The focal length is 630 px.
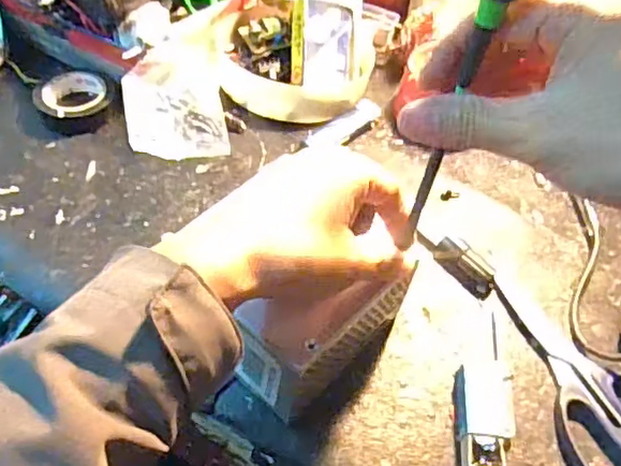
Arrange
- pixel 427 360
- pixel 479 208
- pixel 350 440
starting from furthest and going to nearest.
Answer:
1. pixel 479 208
2. pixel 427 360
3. pixel 350 440

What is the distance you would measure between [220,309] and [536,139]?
13.9cm

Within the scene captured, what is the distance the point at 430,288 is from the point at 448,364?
59 mm

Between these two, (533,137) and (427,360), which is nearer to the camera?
(533,137)

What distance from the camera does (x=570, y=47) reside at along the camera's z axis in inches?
9.46

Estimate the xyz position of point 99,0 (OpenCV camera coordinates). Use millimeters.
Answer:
(-164, -180, 491)

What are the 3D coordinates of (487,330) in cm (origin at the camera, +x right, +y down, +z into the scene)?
(12.0, 6.6, 42.8)

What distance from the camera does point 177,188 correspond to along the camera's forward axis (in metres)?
0.481

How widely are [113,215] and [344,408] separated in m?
0.219

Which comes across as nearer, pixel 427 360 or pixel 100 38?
pixel 427 360

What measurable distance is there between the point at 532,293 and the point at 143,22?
36.9 cm

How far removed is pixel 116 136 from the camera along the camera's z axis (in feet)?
1.679

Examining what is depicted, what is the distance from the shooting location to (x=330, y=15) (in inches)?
20.68

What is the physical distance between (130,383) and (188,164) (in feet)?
0.969

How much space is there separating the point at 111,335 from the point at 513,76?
21.2 centimetres

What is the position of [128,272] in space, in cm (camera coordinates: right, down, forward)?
(-7.3, 1.6, 24.9)

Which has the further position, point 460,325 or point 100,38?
point 100,38

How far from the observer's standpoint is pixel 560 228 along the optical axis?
500 mm

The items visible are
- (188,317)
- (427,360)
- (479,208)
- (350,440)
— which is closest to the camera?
(188,317)

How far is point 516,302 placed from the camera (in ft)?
1.458

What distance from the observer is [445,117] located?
0.265 meters

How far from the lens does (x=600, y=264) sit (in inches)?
18.59

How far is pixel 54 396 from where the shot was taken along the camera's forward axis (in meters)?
0.208
